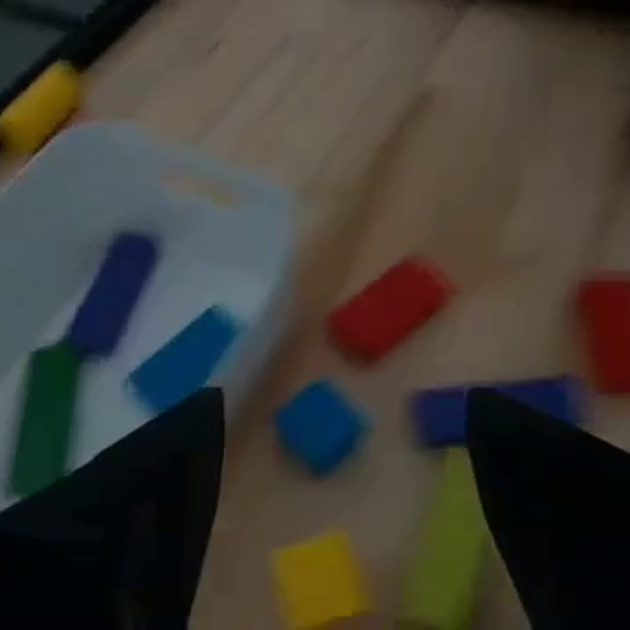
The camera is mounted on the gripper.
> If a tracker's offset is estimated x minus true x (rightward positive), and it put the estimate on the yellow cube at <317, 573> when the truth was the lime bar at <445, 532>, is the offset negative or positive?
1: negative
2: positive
1
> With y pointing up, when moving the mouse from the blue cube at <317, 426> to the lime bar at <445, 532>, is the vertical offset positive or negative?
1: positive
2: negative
2
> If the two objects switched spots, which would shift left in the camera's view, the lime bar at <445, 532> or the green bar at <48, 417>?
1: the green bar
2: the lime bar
2
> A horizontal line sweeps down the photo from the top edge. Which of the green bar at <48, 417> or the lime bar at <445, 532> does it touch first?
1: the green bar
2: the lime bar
1
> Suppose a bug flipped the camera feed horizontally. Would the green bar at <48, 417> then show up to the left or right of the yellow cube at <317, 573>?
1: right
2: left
1
